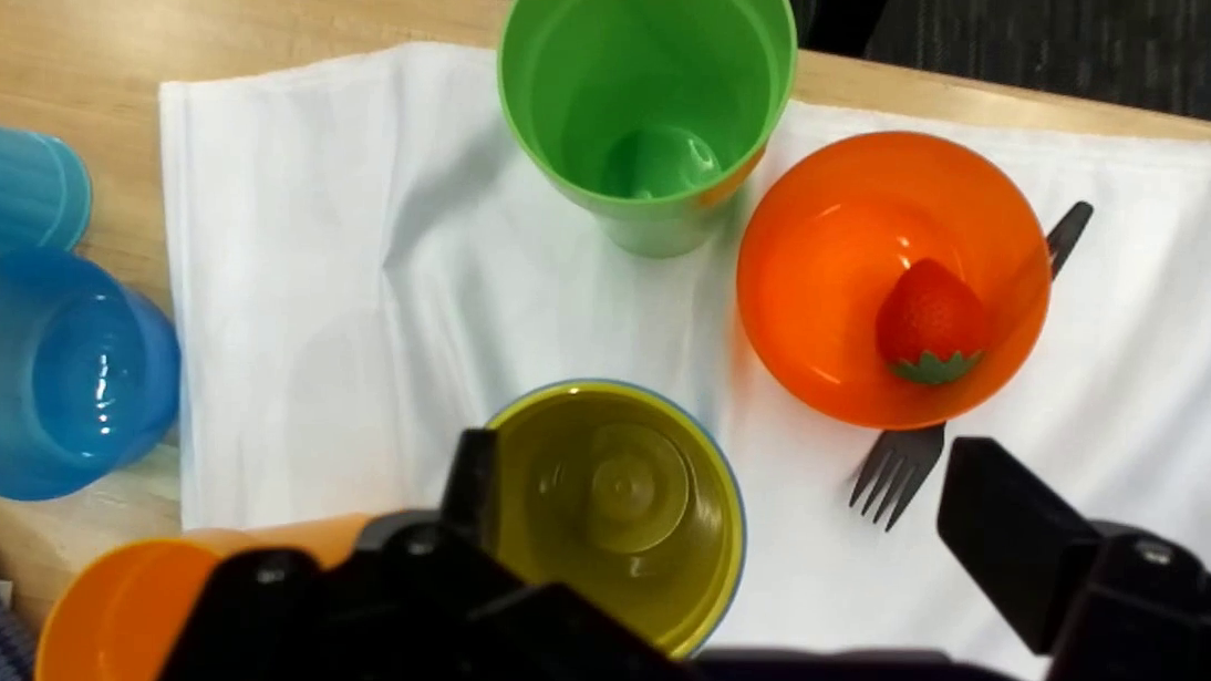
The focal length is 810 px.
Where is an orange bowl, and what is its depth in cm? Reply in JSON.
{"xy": [893, 198], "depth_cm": 35.5}
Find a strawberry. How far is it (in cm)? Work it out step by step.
Position in the image: (933, 323)
Opposite edges: (897, 374), (964, 285)
Span in the image = sqrt((964 - 897)**2 + (374 - 285)**2) = 111 px
Actual span ~ 4.4 cm
Depth = focal length * actual span / span in the image = 810 * 4.4 / 111 = 32.1 cm
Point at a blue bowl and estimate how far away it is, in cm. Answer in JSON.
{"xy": [52, 348], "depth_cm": 42.8}
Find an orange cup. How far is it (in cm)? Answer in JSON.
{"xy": [121, 611], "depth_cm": 28.0}
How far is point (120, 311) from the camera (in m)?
0.424
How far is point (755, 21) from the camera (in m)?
0.259
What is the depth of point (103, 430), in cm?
42.2
